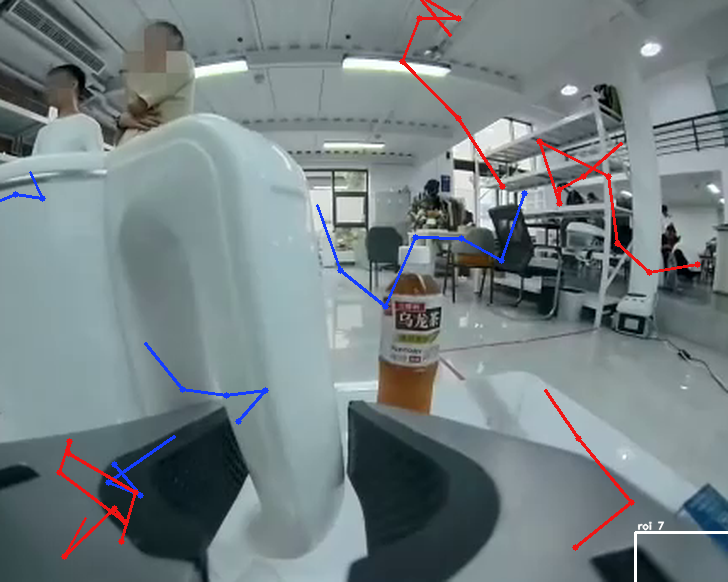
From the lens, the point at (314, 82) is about 298 cm away.
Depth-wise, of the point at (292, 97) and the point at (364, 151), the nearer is the point at (292, 97).
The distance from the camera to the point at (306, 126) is 415 cm.
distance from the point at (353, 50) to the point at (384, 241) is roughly 236 cm
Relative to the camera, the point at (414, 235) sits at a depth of 345 cm.
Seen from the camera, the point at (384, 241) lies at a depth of 312 cm.
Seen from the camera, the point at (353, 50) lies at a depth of 235 cm.
